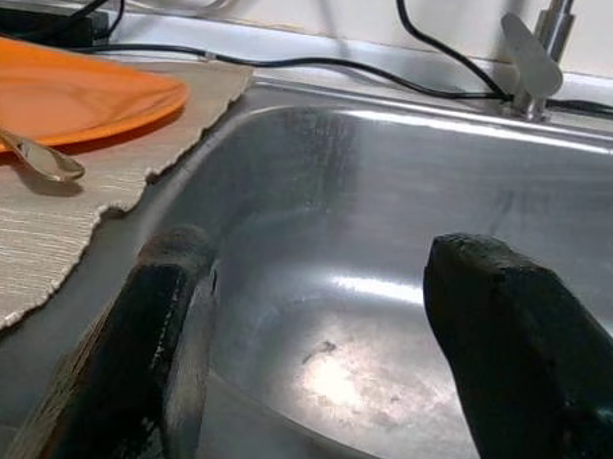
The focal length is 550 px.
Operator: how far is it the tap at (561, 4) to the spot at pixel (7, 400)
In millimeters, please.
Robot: Around 475 mm, point to point.
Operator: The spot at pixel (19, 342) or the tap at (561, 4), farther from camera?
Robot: The tap at (561, 4) lies farther out.
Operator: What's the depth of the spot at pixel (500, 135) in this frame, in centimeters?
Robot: Maybe 45.1 cm.
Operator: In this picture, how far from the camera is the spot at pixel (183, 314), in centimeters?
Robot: Close to 7.1 cm.
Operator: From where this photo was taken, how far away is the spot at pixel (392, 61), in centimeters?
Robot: 52.4 cm, roughly.
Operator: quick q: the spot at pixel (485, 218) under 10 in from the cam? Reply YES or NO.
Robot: NO
